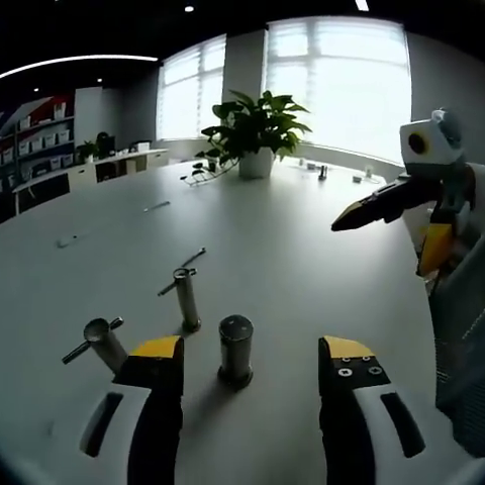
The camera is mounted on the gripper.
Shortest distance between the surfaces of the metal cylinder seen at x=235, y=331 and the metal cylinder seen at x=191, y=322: 5.2 cm
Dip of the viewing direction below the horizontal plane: 28°
